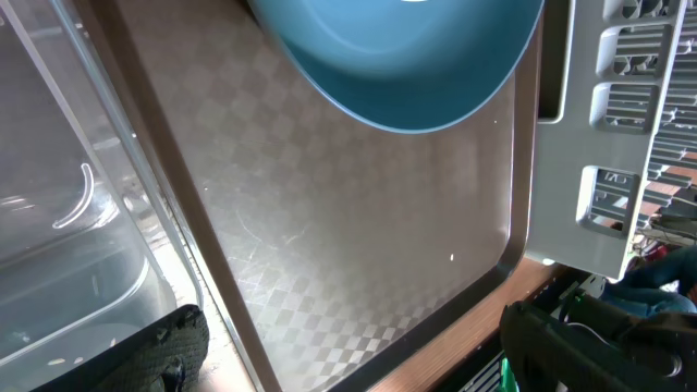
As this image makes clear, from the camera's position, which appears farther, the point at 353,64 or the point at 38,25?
the point at 353,64

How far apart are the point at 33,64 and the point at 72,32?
0.019 m

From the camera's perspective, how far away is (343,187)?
0.792 feet

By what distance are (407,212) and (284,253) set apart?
105 millimetres

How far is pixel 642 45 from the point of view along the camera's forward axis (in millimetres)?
243

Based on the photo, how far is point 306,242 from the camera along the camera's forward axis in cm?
23.7

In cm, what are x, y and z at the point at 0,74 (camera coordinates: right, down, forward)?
(-13.1, -4.5, 13.1)

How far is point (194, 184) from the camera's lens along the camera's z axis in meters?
0.186

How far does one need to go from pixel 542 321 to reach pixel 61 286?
0.643 feet

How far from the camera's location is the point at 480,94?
21.0 centimetres

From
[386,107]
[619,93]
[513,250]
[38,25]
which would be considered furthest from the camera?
[513,250]

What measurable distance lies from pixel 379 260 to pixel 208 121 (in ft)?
0.540

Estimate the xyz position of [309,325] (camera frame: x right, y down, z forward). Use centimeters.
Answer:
(-3.0, 9.5, 26.0)

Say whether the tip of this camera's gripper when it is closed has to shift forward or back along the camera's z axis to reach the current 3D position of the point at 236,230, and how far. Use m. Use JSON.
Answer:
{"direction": "forward", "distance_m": 0.112}

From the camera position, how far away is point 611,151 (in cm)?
28.2

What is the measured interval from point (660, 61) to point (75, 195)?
1.161 ft

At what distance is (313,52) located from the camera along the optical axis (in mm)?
195

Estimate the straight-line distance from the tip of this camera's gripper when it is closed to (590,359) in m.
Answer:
0.055

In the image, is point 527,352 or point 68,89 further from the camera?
point 68,89

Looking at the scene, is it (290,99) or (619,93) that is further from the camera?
(619,93)

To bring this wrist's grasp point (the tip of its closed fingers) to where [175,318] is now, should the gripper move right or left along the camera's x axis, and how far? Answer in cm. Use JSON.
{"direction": "left", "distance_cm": 4.1}

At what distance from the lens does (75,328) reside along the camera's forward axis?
0.170 m

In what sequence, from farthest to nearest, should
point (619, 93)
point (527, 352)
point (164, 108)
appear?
point (619, 93)
point (164, 108)
point (527, 352)

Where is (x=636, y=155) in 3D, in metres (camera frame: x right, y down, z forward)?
(0.220, -0.032, 0.270)

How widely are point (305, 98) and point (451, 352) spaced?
0.321 m

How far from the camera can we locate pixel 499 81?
21.1 centimetres

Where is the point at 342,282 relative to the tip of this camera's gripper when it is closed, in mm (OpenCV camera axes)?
(-6, 31, 171)
